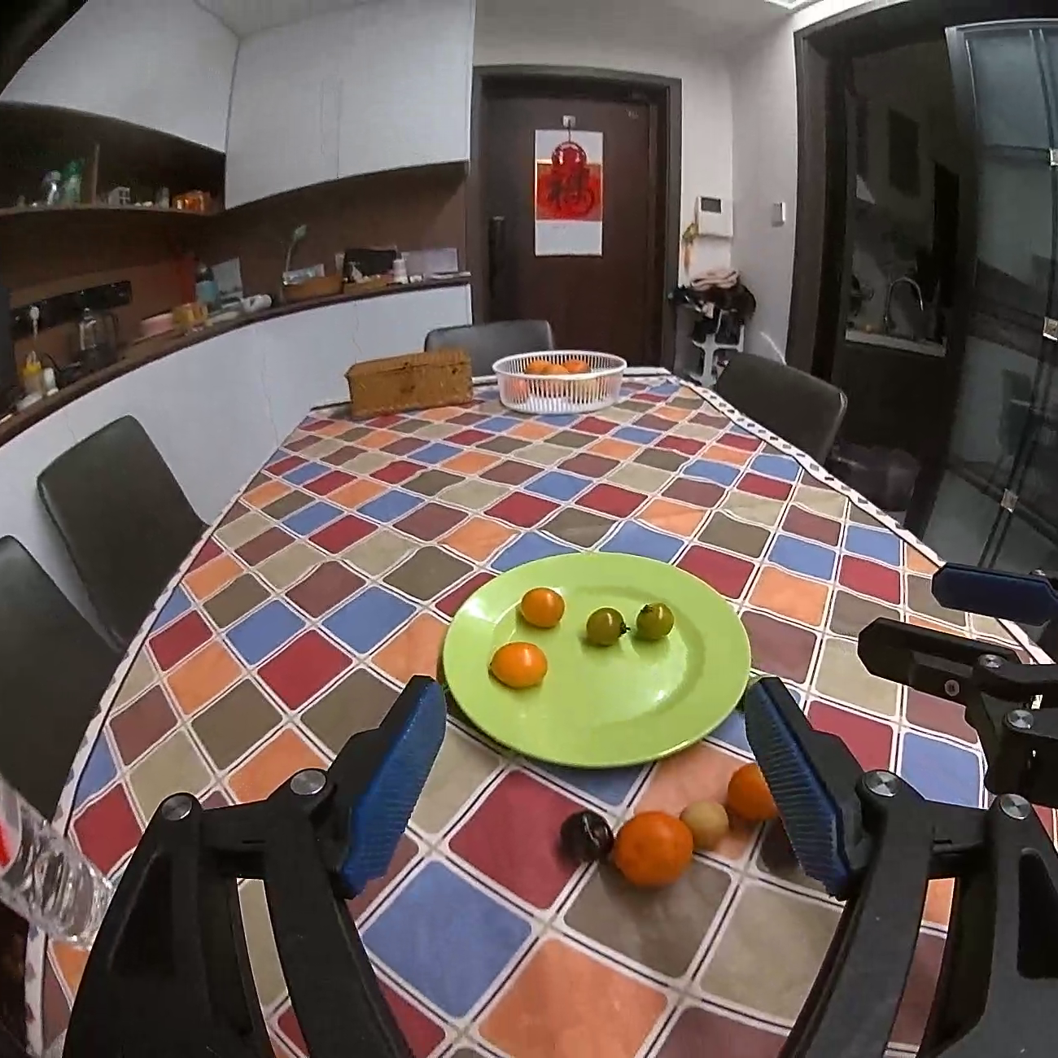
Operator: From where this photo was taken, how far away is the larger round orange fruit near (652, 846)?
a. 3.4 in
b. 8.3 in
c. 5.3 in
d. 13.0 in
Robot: b.
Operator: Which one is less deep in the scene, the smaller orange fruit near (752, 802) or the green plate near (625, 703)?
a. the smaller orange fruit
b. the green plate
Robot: a.
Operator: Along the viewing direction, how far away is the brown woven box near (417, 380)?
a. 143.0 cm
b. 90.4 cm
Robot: b.
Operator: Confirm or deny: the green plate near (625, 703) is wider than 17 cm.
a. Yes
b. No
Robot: a.
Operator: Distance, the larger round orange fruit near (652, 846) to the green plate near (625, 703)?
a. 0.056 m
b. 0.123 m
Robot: b.
